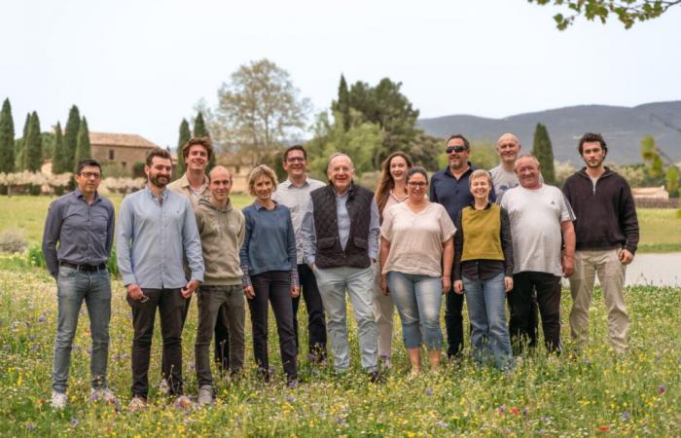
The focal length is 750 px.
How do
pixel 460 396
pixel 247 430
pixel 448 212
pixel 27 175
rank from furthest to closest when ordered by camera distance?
pixel 27 175, pixel 448 212, pixel 460 396, pixel 247 430

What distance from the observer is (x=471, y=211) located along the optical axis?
7.50m

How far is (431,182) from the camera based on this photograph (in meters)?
8.09

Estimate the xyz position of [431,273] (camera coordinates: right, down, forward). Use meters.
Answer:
(0.89, 0.54, 7.42)

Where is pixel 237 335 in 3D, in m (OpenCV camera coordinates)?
(-0.99, 1.13, 7.30)

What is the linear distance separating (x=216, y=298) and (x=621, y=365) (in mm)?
3824

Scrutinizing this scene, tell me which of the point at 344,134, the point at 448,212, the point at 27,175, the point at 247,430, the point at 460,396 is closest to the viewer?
the point at 247,430

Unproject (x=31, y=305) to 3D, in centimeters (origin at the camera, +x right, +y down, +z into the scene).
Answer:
(-449, 125, 1095)

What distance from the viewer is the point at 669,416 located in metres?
5.63

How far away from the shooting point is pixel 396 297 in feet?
24.8

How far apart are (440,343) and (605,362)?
1566 millimetres

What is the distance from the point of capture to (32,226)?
32781mm

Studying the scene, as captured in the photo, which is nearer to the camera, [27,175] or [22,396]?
[22,396]

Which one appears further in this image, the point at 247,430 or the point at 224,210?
the point at 224,210

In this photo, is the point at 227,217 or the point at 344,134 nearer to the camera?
the point at 227,217

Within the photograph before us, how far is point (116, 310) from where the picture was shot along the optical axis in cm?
1152

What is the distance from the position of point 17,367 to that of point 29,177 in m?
53.0

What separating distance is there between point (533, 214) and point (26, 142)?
65.3 meters

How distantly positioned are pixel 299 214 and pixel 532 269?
2.51 metres

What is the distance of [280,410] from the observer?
5.93 meters

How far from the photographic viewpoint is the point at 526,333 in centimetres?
795

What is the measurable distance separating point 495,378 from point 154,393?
10.5 ft

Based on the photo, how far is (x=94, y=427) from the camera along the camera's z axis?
5730 mm
